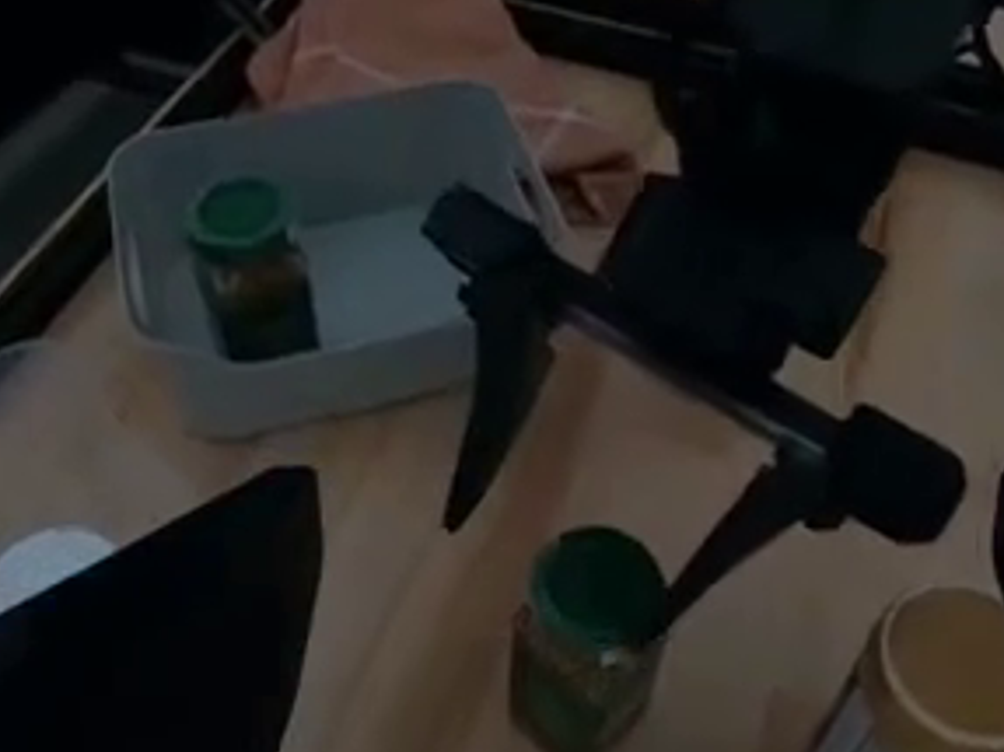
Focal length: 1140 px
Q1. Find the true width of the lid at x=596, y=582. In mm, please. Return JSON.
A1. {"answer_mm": 44}

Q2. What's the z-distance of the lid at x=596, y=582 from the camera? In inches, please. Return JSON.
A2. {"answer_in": 14.7}

